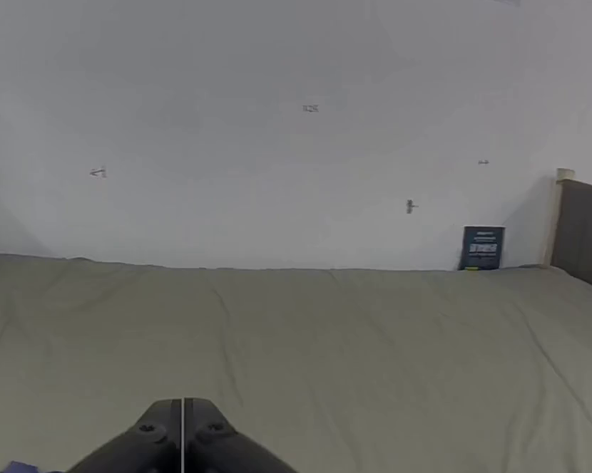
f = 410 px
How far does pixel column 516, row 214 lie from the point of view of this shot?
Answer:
Approx. 137.9 cm.
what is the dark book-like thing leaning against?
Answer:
the white wall
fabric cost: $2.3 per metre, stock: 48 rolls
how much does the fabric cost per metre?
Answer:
$2.3 per metre
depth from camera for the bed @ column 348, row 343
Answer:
Approx. 78.8 cm.
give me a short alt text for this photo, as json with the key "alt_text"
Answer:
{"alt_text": "a gripper in front of a wide surface covered in greenish-grey cloth, with a plain pale wall behind"}
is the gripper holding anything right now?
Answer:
no, it doesn't look like the gripper is holding anything.
